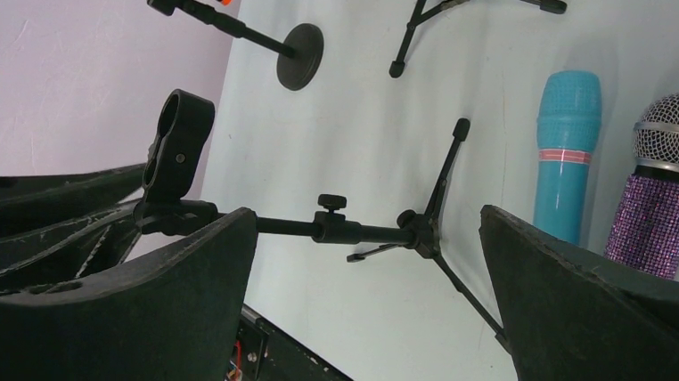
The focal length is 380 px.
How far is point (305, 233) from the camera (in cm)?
27.5
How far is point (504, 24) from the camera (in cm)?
37.8
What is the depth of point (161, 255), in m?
0.094
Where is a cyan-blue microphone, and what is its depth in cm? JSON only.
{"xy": [569, 122], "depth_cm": 28.3}
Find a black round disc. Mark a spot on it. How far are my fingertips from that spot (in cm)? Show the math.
Where the fingertips would meet: pixel (367, 213), depth ≈ 14.9 cm
Black round disc: pixel (296, 68), depth ≈ 61.6 cm
Forward = object depth - fingertip depth = 61.6 - 14.9 = 46.7 cm
Right of the fingertips ≈ -11.6 cm
Down from the fingertips ≈ -17.8 cm
Straight-line distance = √(forward² + right² + down²) = √(46.7² + (-11.6)² + (-17.8)²) = 51.3 cm
